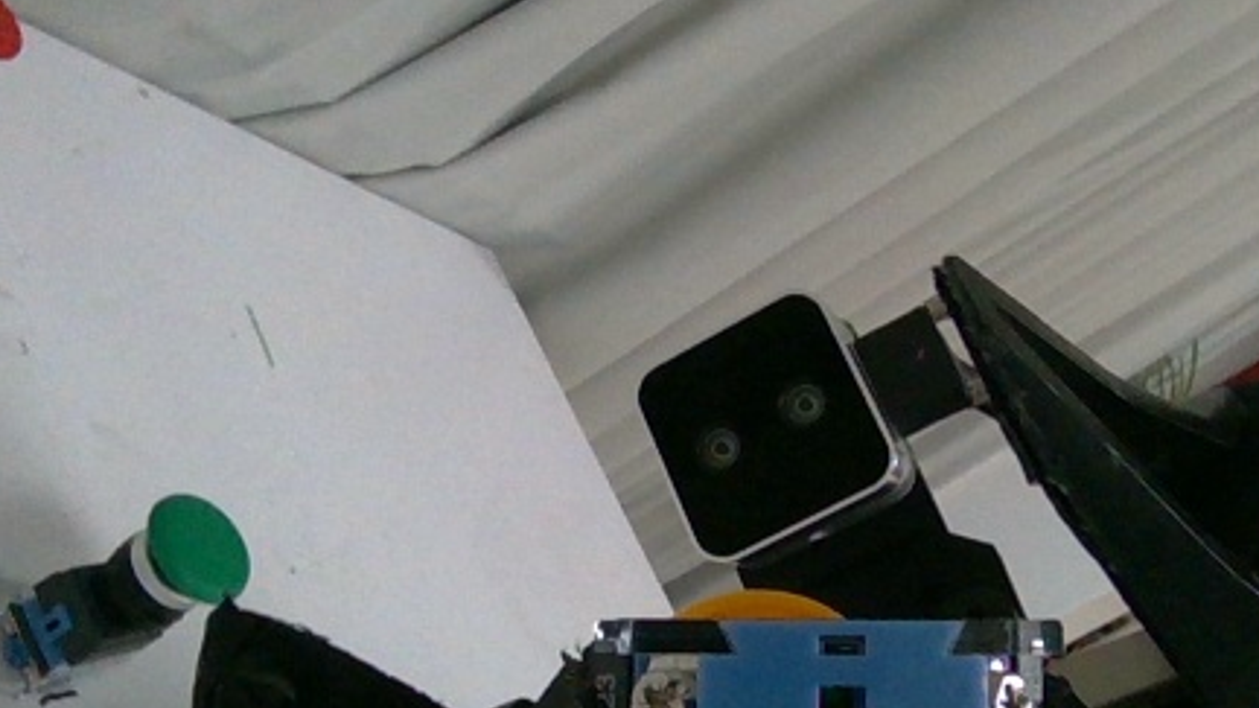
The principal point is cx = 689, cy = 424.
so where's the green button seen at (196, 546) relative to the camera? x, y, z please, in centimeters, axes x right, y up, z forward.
(-15.3, -3.8, 35.7)
